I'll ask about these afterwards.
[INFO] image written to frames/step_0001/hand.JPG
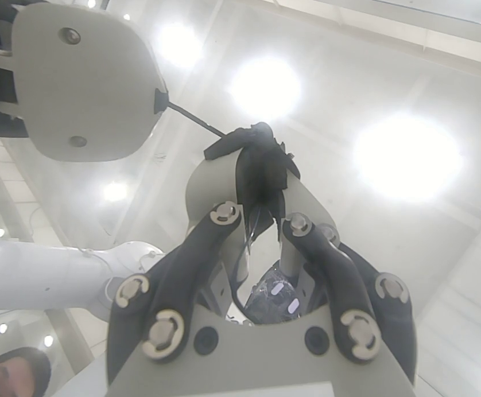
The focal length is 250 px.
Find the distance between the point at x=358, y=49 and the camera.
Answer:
Around 4.47m.
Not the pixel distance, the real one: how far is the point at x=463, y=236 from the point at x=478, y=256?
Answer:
It comes to 0.38m.
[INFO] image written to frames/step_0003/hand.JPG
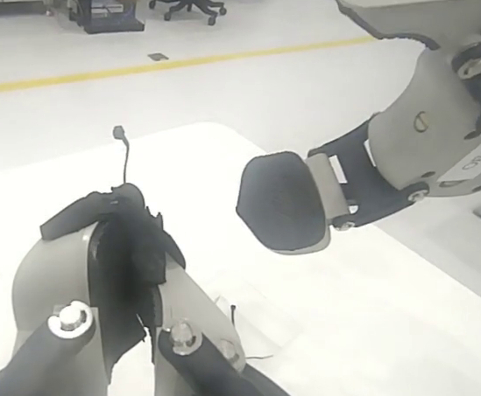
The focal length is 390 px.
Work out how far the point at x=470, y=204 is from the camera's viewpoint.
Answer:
Maybe 2.15m.
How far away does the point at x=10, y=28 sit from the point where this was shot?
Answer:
Roughly 2.53m.
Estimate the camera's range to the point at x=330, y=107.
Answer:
It's about 2.70m away.
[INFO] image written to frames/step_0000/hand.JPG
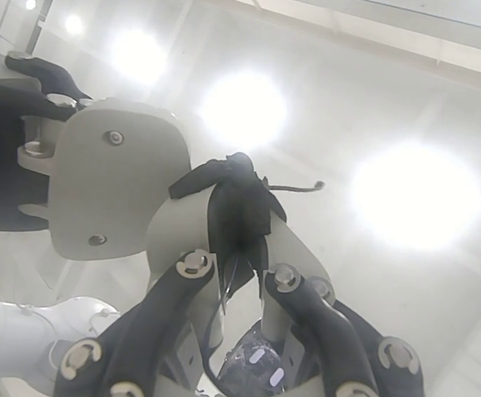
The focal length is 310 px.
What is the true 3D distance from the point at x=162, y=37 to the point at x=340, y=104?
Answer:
approx 3.39m
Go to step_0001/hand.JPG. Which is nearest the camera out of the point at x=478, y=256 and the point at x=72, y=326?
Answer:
Closer: the point at x=478, y=256
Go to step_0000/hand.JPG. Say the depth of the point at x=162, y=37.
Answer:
It's about 5.66m away.
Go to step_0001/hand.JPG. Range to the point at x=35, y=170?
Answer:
The depth is 6.87m.
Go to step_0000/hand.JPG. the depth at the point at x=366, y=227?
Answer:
5.26m, roughly.
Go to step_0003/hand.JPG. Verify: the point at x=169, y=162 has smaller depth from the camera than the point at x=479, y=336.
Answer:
No.
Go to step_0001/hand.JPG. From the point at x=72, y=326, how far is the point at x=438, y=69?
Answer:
About 8.70m, straight-line.
